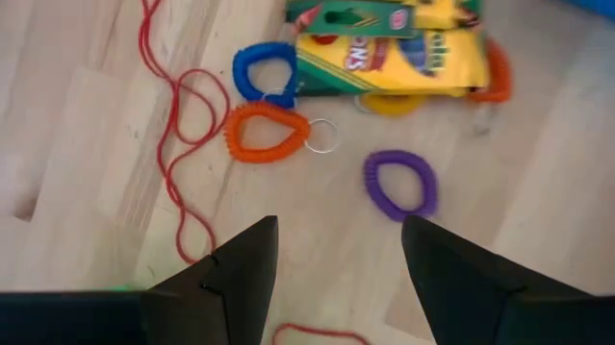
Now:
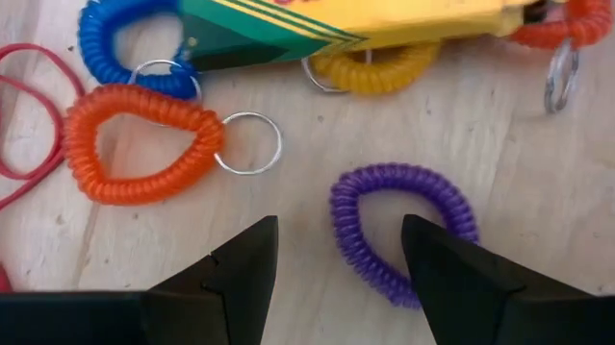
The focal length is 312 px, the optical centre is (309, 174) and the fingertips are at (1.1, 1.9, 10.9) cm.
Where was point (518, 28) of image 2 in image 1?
[463, 94]
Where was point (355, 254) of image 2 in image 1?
[374, 195]
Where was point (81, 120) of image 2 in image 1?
[236, 117]
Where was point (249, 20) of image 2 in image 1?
[331, 77]
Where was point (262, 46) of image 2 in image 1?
[336, 89]
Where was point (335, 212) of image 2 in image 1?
[365, 173]
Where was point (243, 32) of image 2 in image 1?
[328, 82]
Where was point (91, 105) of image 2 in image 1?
[244, 111]
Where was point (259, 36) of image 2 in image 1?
[335, 85]
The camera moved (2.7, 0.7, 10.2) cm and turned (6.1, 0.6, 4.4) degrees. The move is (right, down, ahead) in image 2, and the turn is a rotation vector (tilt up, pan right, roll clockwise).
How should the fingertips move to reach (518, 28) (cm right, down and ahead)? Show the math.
Match in image 1: (463, 94)
Lens distortion: small
Without the rotation = (463, 94) rotated by (-6.1, -0.6, -4.4) degrees = (450, 118)
Parallax in y = 118 - 28 = 90 px
Pixels from centre = 118 - 174 = -56 px
Depth = (focal length · move down - pixels from centre · move ahead) / parallax = (312 · 0.7 - (-56) · 10.2) / 90 = (218.4 - (-571.2)) / 90 = 789.6 / 90 = 8.8 cm
Right of the camera ≈ 6.0 cm
Down from the camera ≈ -4.2 cm
Offset = (right, down, depth) - fingertips = (6.0, -4.2, 8.8) - (1.1, 1.9, 10.9) = (4.9, -6.1, -2.1) cm
Would closing now pinch that exact spot? no
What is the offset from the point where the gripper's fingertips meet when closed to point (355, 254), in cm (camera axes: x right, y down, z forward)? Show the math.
Match in image 1: (374, 195)
Lens distortion: small
Without the rotation = (374, 195) rotated by (-6.1, -0.6, -4.4) degrees = (374, 224)
Parallax in y = 224 - 254 = -30 px
Pixels from centre = 224 - 174 = 50 px
Depth = (focal length · move down - pixels from centre · move ahead) / parallax = (312 · 0.7 - 50 · 10.2) / (-30) = (218.4 - 510) / (-30) = -291.6 / (-30) = 9.7 cm
Right of the camera = (x - centre x) · depth / focal length = (355 - 309) · 9.7 / 312 = 1.4 cm
Down from the camera = (y - centre y) · depth / focal length = (254 - 174) · 9.7 / 312 = 2.5 cm
Offset = (right, down, depth) - fingertips = (1.4, 2.5, 9.7) - (1.1, 1.9, 10.9) = (0.3, 0.6, -1.2) cm
Would closing now pinch that exact spot? yes
